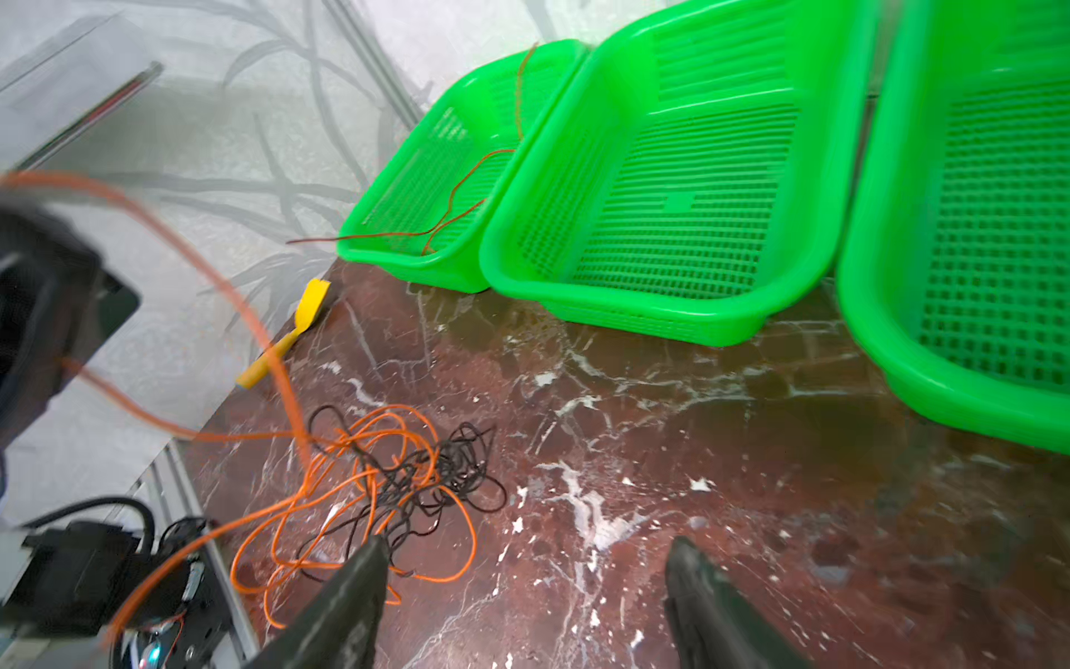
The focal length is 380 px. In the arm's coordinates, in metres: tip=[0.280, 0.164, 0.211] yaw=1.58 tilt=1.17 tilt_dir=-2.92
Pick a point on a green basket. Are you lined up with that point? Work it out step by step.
Green basket: pixel (666, 224)
Where the gripper would land, going straight down: (659, 606)
Offset right in the picture ≈ 0.078 m
Offset up in the picture ≈ 0.304 m
Picture right, in the arm's axes = (cos(yaw), sin(yaw)) = (cos(1.58), sin(1.58)) = (-0.009, 1.000)
Picture up, in the arm's axes = (-sin(yaw), cos(yaw)) = (-1.000, -0.009)
Move = offset right × picture right + offset up × picture up = 0.078 × (-0.009, 1.000) + 0.304 × (-1.000, -0.009) = (-0.305, 0.075) m
Goal = tip + move = (0.280, 0.164) + (-0.305, 0.075) = (-0.025, 0.239) m
Length of the move = √((-0.305)² + 0.075²) = 0.314 m
Lined up (within 0.02 m)? 0.314 ≥ 0.02, so no
